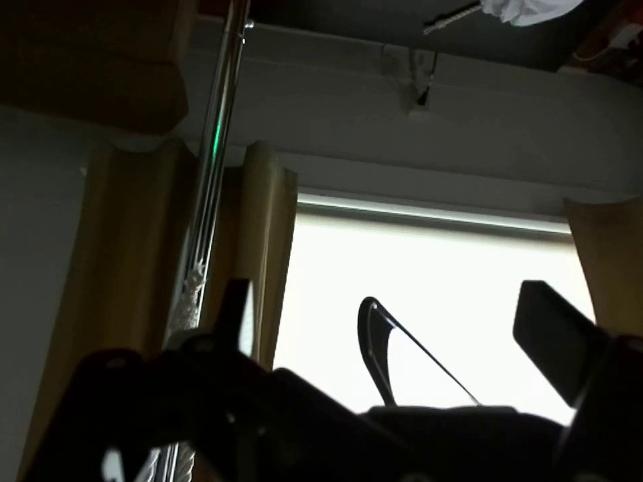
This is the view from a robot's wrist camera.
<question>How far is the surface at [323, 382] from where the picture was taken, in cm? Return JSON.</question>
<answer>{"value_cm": 129.8}</answer>
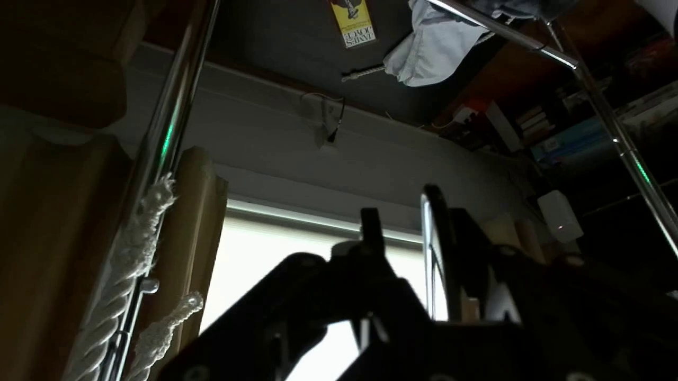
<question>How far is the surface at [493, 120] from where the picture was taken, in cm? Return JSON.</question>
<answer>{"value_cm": 190.3}</answer>
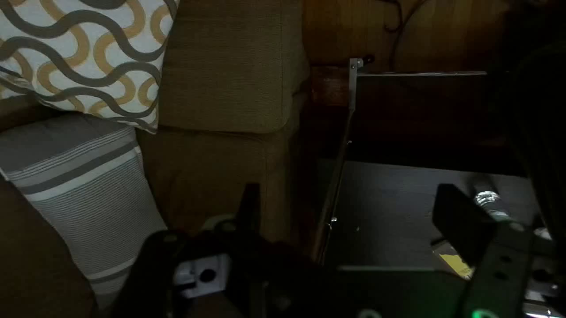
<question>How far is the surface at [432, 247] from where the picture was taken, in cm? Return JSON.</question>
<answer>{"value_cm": 87.0}</answer>
